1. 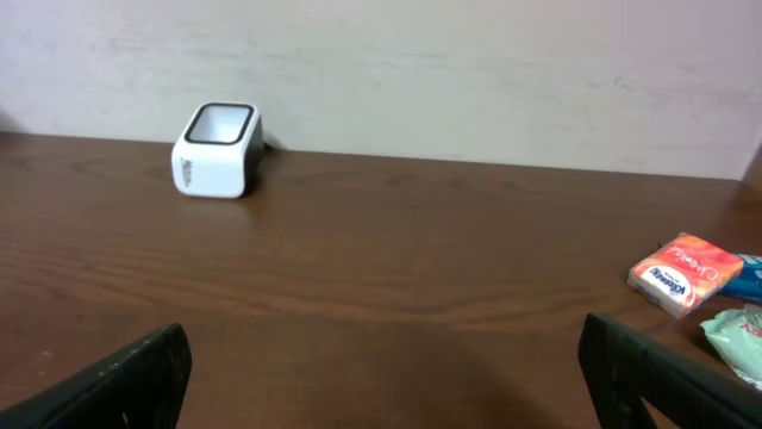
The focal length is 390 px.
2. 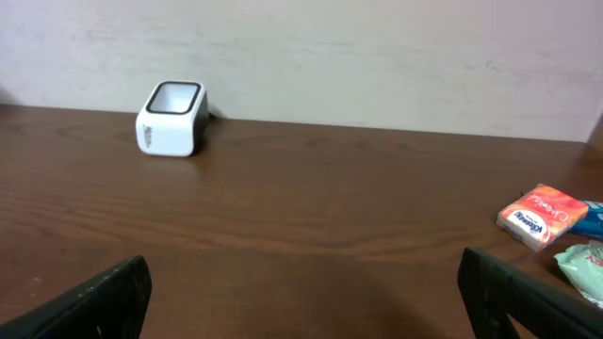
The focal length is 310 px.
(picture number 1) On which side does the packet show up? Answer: right
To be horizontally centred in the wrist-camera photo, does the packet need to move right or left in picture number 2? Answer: left
